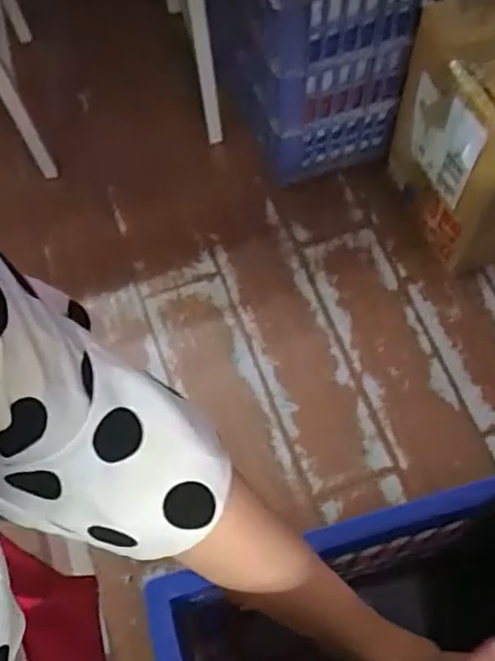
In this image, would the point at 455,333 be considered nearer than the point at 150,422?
No

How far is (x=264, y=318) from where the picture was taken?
1125 mm

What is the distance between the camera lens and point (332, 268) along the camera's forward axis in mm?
1142

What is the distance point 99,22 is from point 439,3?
854mm

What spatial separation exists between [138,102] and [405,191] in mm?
565

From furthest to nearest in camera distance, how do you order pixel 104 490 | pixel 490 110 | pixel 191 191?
pixel 191 191
pixel 490 110
pixel 104 490

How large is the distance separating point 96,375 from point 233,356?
0.739 m

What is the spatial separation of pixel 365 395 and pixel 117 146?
0.730 meters

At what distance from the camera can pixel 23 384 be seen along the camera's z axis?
0.268 m

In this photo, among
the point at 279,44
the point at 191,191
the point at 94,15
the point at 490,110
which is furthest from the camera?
the point at 94,15

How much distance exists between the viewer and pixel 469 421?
980 mm

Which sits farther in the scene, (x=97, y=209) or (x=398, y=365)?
(x=97, y=209)

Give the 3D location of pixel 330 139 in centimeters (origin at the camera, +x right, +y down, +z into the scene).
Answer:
(15.4, -33.8, 117.3)

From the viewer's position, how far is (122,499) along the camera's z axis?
13.46 inches

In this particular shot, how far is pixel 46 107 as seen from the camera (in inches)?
53.86

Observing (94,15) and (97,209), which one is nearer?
(97,209)

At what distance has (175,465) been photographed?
34.5cm

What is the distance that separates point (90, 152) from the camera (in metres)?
1.347

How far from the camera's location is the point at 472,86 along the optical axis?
880 mm

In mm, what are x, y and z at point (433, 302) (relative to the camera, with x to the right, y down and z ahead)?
(337, -45, 1108)

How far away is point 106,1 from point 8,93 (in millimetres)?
506

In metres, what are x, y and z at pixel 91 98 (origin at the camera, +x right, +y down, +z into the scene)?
(-0.314, -0.458, 1.342)

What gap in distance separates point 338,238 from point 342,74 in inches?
10.33
